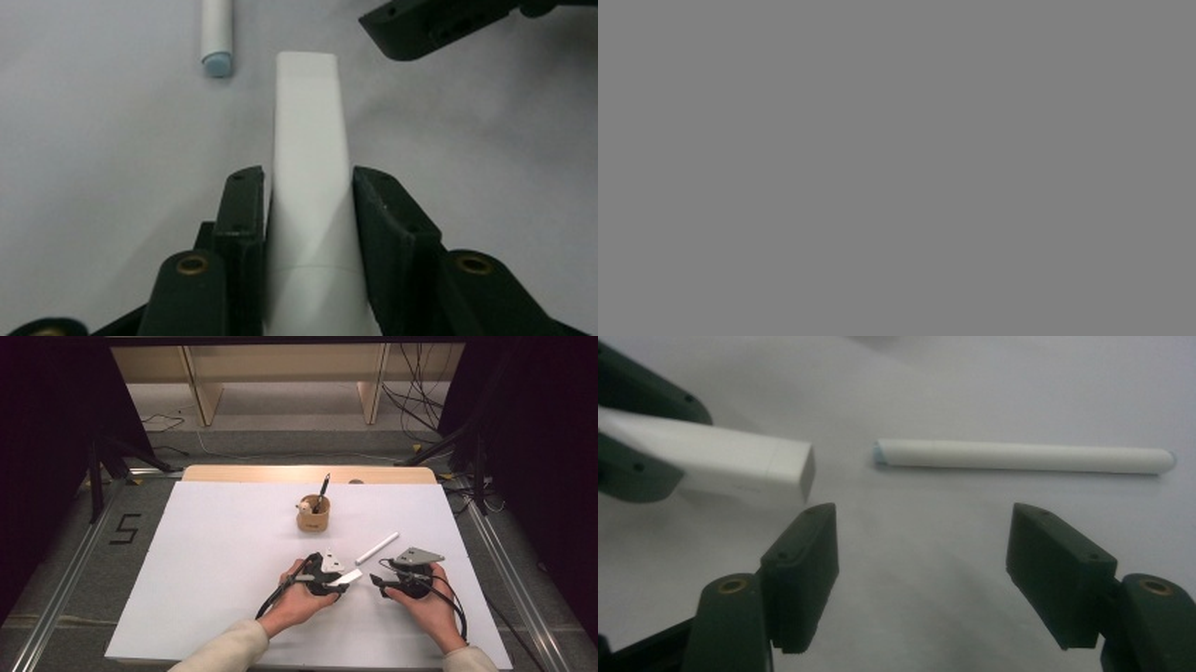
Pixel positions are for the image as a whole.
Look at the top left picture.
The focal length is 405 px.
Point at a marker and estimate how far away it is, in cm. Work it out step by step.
Position in the image: (218, 11)
Edges: (201, 14), (232, 14)
Apparent size = 232 − 201 = 31 px
Actual size ≈ 1.3 cm
Depth = focal length × actual size ÷ apparent size = 405 × 1.3 ÷ 31 = 17.0 cm
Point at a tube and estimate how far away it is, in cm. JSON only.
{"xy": [309, 220], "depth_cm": 8.0}
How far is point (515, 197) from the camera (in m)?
0.141
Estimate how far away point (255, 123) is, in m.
0.154
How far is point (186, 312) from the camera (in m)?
0.056
